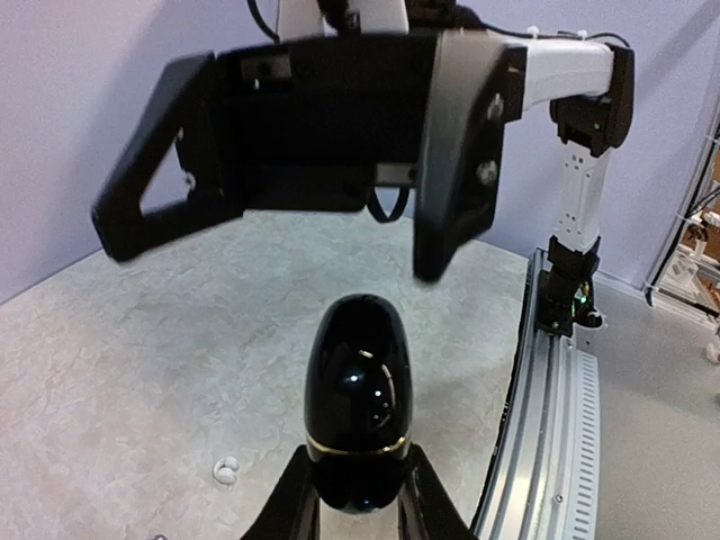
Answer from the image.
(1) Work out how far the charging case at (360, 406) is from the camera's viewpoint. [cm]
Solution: roughly 6.4 cm
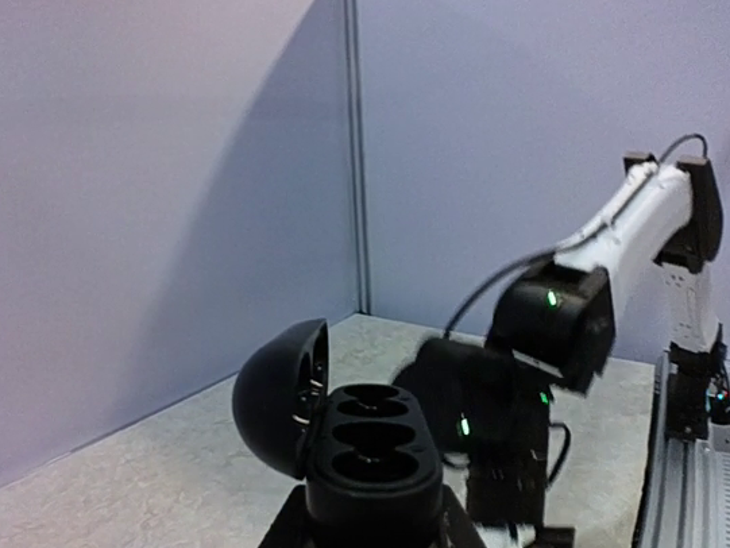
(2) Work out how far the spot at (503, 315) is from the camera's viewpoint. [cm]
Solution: roughly 31.3 cm
